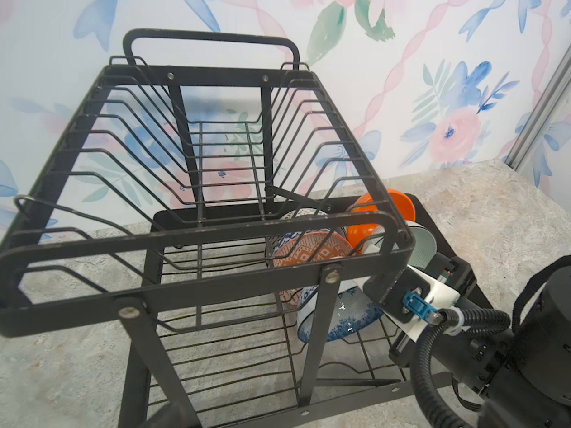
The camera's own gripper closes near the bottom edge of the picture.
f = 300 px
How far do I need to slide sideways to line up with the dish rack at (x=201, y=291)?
6.7 centimetres to the left.
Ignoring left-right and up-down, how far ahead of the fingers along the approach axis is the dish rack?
Around 7.2 centimetres.
